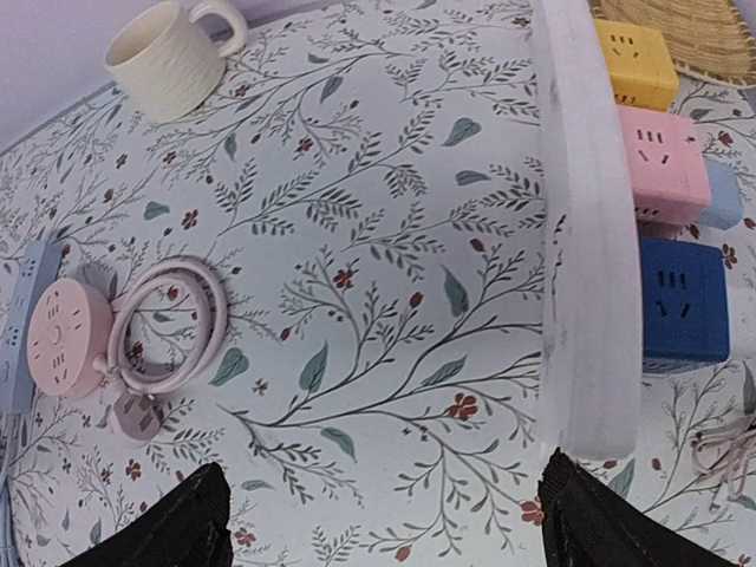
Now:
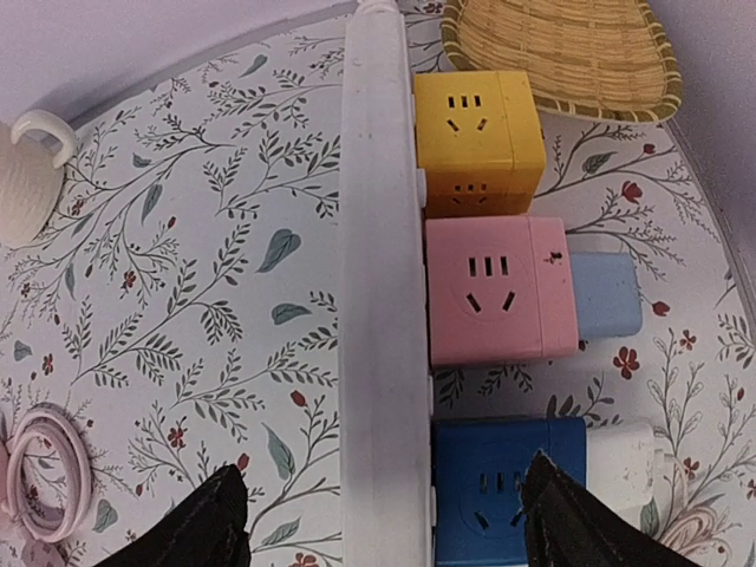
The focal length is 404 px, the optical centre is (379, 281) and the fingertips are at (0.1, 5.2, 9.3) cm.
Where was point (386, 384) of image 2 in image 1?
[608, 175]
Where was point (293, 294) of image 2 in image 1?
[475, 165]
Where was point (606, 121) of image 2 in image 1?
[709, 80]
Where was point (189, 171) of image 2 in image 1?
[371, 69]
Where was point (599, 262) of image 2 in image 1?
[713, 164]
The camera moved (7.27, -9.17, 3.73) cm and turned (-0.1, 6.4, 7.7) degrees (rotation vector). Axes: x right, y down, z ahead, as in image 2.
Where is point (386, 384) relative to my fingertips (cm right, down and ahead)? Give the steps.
Match in image 1: (608, 175)
Lens distortion: too large to triangulate
Depth by eye ≈ 12.7 cm
Right of the camera = (x - centre x) · depth / focal length = (386 - 379) · 12.7 / 404 = 0.2 cm
Down from the camera = (y - centre y) · depth / focal length = (384 - 281) · 12.7 / 404 = 3.2 cm
From the fingertips = (right, down, depth) - fingertips = (0.2, 3.2, 12.7) - (0.1, 5.2, 9.3) = (0.1, -2.0, 3.4) cm
Between the fingers? no
